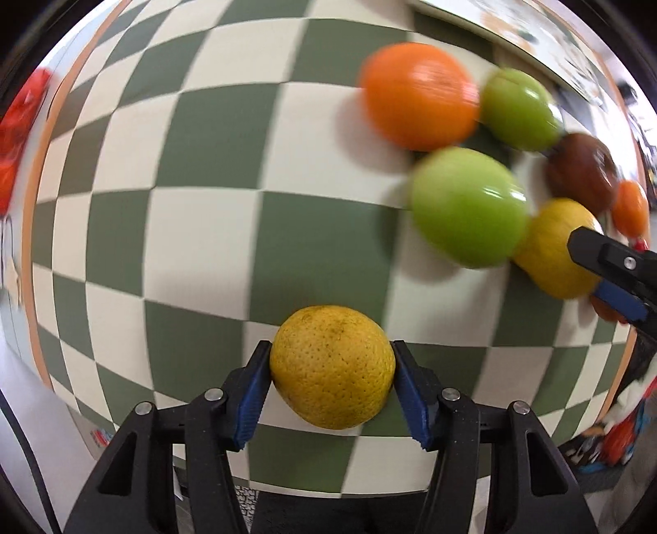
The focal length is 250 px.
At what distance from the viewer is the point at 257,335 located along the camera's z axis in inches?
4.87

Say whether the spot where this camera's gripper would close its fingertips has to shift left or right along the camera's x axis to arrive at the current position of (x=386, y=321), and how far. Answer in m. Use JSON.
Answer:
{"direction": "right", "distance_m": 0.029}

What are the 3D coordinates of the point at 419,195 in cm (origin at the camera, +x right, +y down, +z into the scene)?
(3.7, -3.5, 9.7)

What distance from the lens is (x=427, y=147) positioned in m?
0.101

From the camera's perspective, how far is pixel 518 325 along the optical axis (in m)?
0.124

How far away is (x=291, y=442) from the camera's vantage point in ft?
0.430

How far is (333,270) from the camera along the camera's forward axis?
0.393ft

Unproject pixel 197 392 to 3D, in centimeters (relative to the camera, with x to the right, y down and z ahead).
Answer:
(-8.1, 7.0, 12.8)

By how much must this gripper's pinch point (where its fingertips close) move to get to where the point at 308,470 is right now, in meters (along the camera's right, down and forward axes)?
(-0.014, 0.094, 0.003)

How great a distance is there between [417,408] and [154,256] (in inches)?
5.92

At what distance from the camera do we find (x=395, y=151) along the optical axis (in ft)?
0.371

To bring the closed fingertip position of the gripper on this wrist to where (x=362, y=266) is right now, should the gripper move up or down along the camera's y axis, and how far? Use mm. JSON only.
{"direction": "up", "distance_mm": 41}

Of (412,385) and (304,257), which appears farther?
(304,257)

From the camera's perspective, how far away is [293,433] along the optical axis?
13.1 cm

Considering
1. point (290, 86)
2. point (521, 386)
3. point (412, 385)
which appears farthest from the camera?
point (521, 386)

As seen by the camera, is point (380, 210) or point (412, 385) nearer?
point (412, 385)

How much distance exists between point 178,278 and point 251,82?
0.395 ft

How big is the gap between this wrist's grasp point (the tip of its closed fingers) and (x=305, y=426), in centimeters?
5.5

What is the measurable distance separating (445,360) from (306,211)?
0.357 feet

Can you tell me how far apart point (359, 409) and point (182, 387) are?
0.112m

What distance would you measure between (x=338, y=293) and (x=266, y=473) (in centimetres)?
14.1

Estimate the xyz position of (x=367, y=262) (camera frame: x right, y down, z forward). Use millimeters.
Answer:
(18, -8, 119)

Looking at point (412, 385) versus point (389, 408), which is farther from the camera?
point (389, 408)

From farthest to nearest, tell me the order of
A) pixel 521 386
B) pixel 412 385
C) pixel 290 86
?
pixel 521 386 → pixel 290 86 → pixel 412 385

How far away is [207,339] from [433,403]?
0.114 metres

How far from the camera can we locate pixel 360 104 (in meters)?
0.110

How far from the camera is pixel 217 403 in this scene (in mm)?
70
